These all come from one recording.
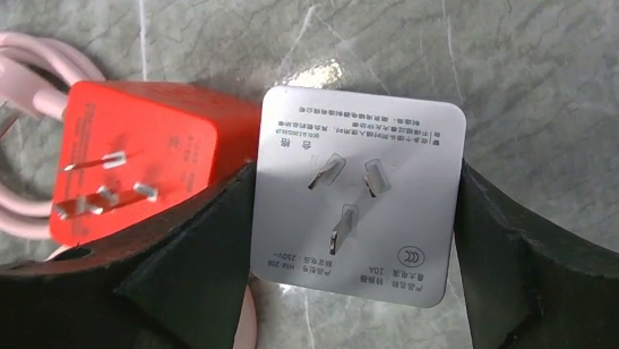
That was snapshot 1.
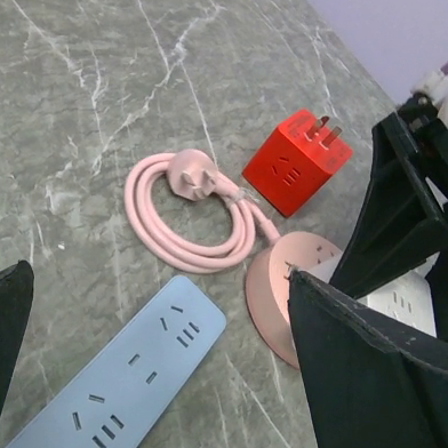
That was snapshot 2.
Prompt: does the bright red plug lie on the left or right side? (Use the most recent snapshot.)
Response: right

